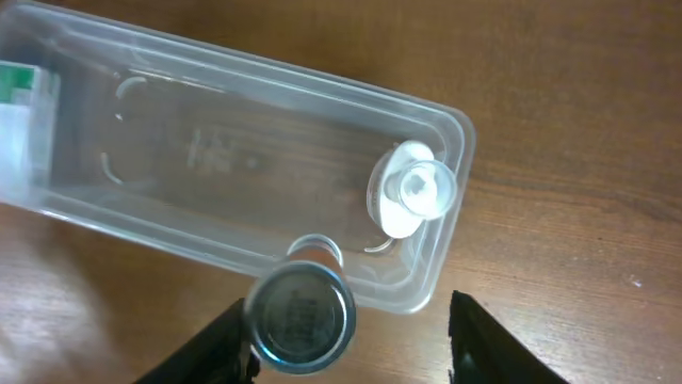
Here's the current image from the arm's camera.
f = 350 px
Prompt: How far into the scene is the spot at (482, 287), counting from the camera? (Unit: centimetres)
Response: 31.2 centimetres

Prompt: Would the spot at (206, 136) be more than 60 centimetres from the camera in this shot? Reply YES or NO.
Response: NO

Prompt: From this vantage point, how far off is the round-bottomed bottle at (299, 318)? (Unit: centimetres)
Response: 8.3 centimetres

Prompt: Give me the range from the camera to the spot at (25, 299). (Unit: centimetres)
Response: 33.5 centimetres

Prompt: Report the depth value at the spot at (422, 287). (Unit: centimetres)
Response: 22.1 centimetres

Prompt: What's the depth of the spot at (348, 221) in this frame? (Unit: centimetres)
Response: 31.6 centimetres

